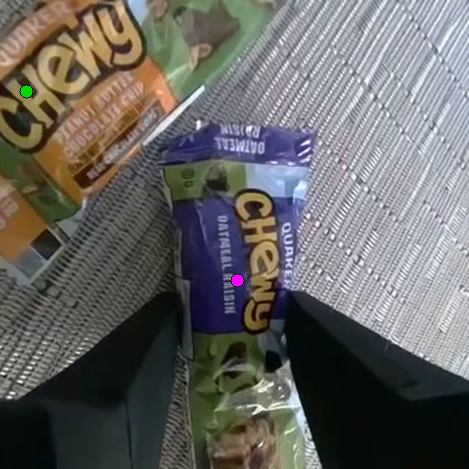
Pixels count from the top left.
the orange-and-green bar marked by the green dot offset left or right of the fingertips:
39 mm left
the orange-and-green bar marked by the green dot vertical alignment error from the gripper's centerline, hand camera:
53 mm up
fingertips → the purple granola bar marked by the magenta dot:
23 mm
